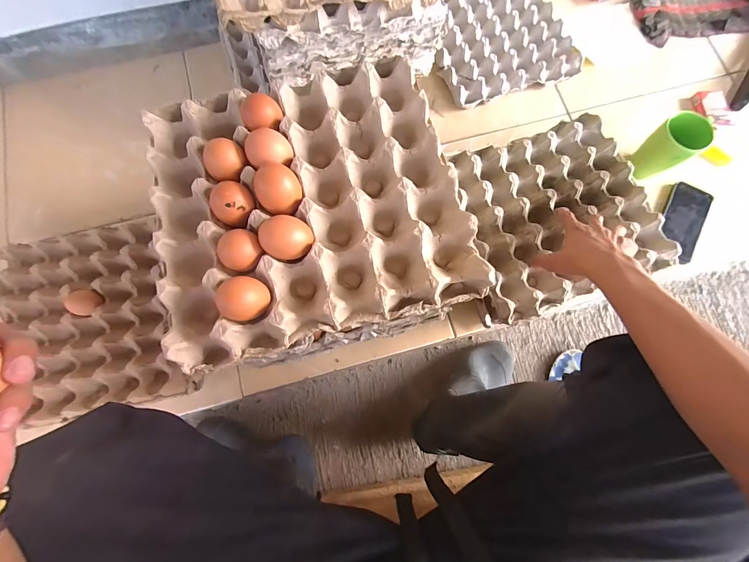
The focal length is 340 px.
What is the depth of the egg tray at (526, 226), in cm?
56.0
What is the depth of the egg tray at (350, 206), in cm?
35.3
